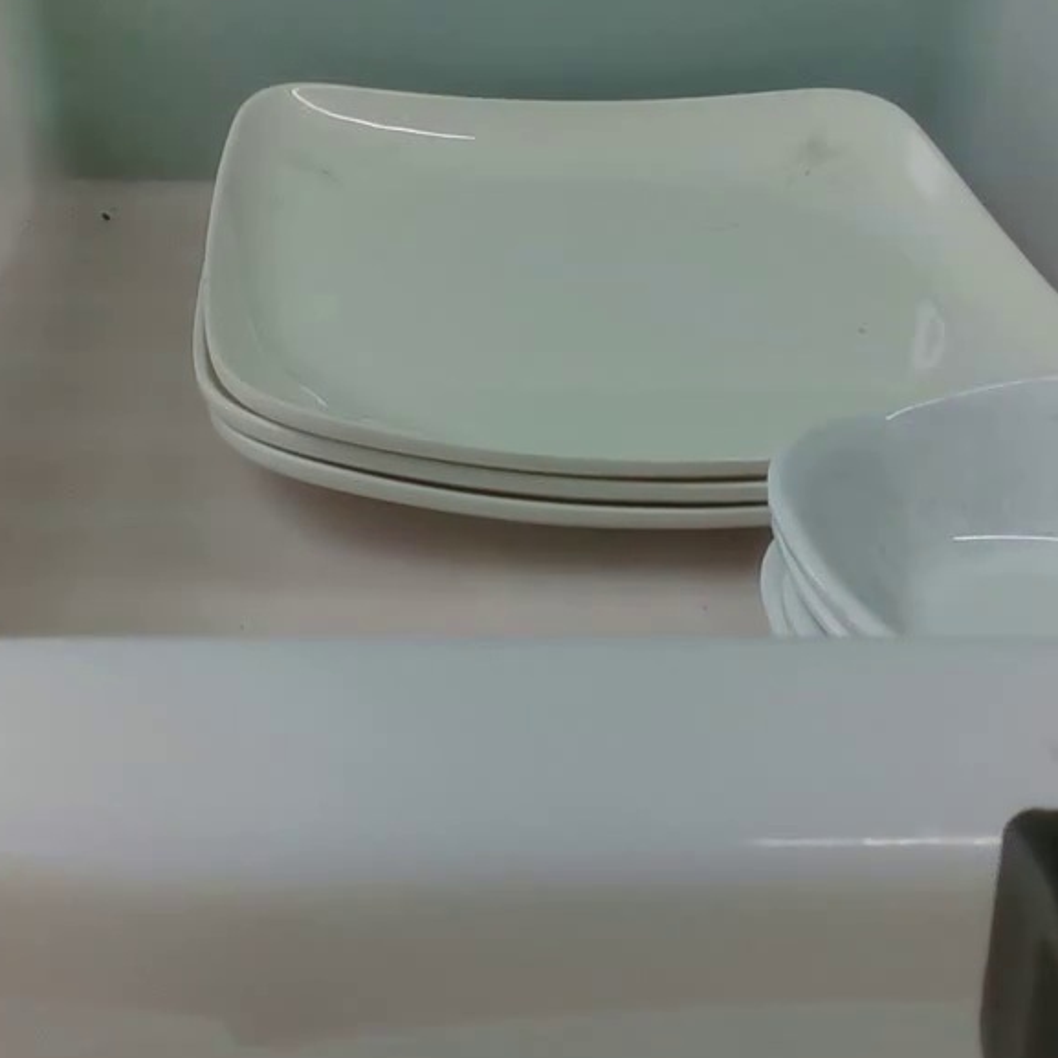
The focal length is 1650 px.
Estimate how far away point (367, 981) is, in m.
0.139
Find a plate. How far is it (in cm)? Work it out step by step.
Pixel: (556, 288)
Edges: (206, 278), (1047, 287)
Apparent size = √((1047 - 206)² + (287 - 278)²) = 841 px
Physical size ≈ 23.4 cm
Depth = focal length · physical size / apparent size = 1650 · 23.4 / 841 = 45.9 cm
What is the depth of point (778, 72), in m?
0.592
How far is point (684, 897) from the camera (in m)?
0.133
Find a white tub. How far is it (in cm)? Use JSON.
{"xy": [248, 884], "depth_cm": 13.1}
